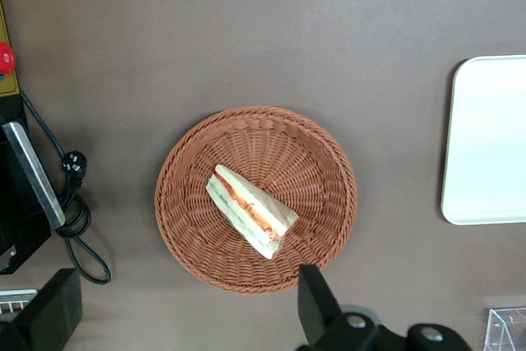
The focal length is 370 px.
Q1. What's the camera's distance to the basket at (192, 230)? Give it in m.
A1. I'd estimate 0.590 m.

Q2. In this image, is the basket at (192, 230) narrower than 0.2 m? Return a boolean.
A2. False

